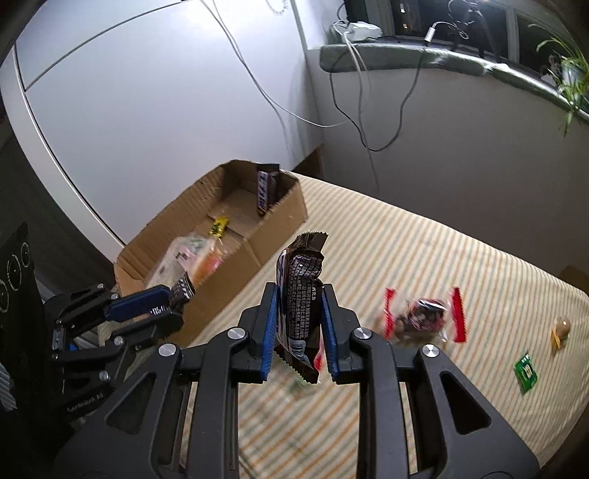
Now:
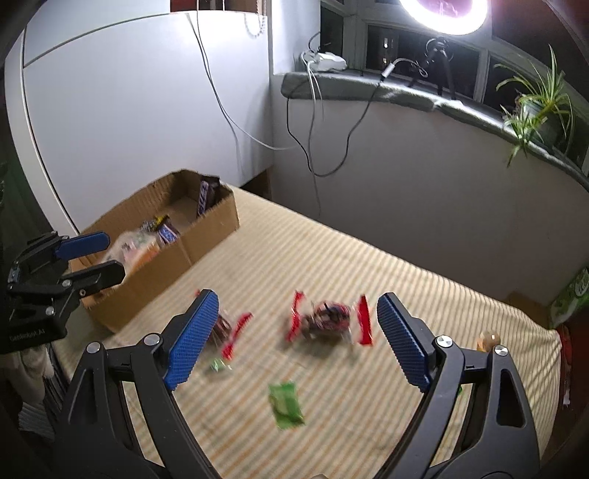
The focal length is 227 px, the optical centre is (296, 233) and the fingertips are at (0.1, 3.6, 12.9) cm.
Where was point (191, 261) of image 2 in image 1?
[260, 262]
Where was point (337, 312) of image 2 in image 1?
[434, 310]
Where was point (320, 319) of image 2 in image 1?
[416, 319]
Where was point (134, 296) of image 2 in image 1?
[199, 312]
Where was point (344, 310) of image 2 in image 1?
[440, 307]
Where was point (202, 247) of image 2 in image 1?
[270, 245]
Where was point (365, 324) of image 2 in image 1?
[460, 319]
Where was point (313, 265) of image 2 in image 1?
[397, 255]
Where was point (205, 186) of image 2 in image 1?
[263, 177]
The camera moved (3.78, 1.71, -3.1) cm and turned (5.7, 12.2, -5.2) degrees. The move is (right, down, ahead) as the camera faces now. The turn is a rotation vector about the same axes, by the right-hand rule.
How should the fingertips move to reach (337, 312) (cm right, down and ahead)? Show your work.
In image 1: (434, 310)
Lens distortion: too large to triangulate
Depth ≈ 21.0 cm
Right of the camera ≈ 4.1 cm
Down from the camera ≈ 7.8 cm
Offset = (right, down, depth) - fingertips = (4.1, 7.8, 21.0) - (0.1, 3.6, 12.9) = (4.0, 4.2, 8.1) cm
Would closing now pinch that exact spot? no
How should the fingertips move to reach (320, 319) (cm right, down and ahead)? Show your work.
In image 1: (416, 319)
Lens distortion: too large to triangulate
Depth ≈ 21.1 cm
Right of the camera ≈ 2.3 cm
Down from the camera ≈ 8.4 cm
Offset = (right, down, depth) - fingertips = (2.3, 8.4, 21.1) - (0.1, 3.6, 12.9) = (2.2, 4.8, 8.2) cm
Would closing now pinch that exact spot? no
